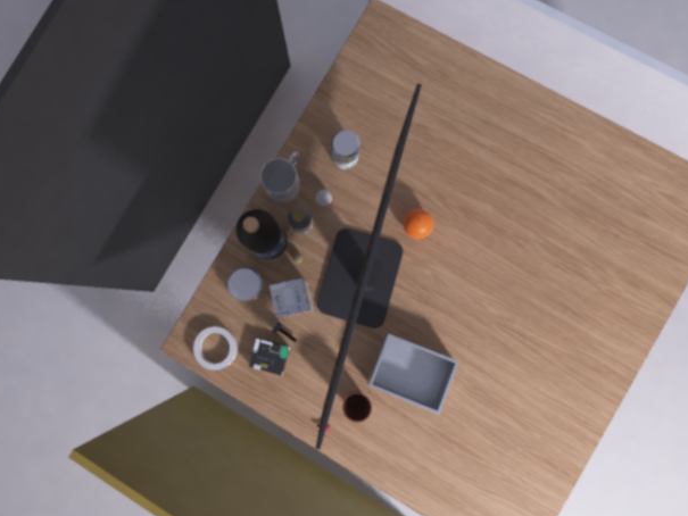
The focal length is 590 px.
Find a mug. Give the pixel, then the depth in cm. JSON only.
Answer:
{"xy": [281, 179], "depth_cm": 146.9}

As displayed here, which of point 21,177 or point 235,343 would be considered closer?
point 21,177

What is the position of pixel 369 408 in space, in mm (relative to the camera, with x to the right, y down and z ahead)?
(55, 343, 1348)

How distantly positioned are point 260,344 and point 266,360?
0.040 m

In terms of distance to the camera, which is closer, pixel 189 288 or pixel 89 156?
pixel 89 156

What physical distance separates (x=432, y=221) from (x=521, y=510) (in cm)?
70.5

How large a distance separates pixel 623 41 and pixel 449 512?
1.966 metres

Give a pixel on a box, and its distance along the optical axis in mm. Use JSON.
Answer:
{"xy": [270, 356], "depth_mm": 1408}

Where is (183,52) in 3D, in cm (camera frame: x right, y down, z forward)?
(-41.5, -53.1, 147.8)

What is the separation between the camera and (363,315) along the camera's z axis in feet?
4.710

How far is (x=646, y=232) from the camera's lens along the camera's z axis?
146.6cm

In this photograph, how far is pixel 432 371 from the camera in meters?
1.432

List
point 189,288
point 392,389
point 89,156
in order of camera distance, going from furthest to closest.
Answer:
point 189,288
point 392,389
point 89,156

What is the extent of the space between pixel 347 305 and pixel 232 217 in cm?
105.4

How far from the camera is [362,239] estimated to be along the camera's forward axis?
1451 mm

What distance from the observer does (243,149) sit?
7.770 feet

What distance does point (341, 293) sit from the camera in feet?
4.724

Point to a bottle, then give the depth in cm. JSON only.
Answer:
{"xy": [300, 219], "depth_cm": 131.6}

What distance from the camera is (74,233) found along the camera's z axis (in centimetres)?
144.8

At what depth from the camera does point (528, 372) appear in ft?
4.714

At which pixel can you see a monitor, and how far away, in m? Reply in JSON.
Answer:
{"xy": [348, 273], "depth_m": 1.444}
